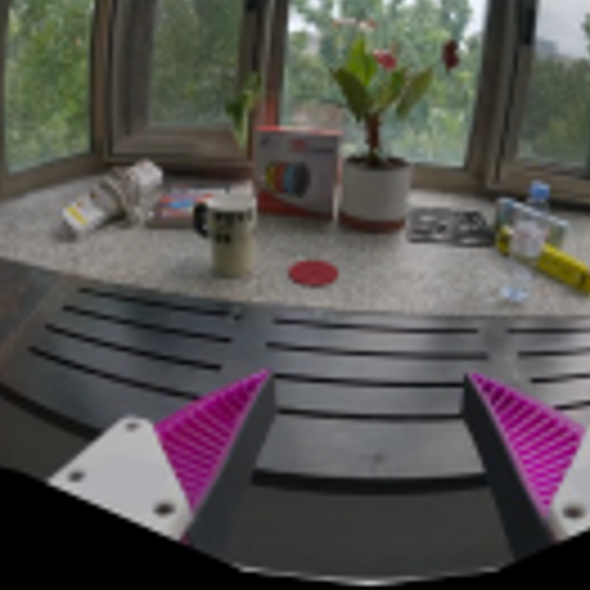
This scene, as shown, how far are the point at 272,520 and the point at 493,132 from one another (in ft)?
3.88

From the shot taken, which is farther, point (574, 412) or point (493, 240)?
point (493, 240)

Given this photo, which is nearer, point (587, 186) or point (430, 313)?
point (430, 313)

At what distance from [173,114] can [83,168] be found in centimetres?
39.6

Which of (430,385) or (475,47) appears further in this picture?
(475,47)

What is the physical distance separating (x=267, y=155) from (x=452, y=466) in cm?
78.0

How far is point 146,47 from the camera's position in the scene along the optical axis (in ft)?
3.48

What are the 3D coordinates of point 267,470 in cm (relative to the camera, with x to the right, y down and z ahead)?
(-3.5, 18.5, 38.4)

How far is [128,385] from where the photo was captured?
0.49 metres

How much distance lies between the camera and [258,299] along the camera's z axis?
655 millimetres

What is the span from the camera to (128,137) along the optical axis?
1213mm

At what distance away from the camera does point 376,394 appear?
1.571 ft

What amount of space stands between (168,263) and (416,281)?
474 mm

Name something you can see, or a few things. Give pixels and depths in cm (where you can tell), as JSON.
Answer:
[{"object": "red round coaster", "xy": [313, 272], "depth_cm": 72.5}, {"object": "bay-window sill", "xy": [137, 276]}, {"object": "white pot", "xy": [376, 182], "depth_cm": 82.8}, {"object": "white box", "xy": [299, 168], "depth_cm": 91.1}, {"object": "small clear bottle", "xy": [533, 200]}, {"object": "small metal cup", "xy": [231, 236], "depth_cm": 66.4}]

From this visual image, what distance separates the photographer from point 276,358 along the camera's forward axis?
53.5 cm

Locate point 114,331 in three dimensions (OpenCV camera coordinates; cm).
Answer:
(-28.0, 6.5, 56.1)

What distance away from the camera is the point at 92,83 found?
108.9cm

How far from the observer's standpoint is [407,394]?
47.5cm
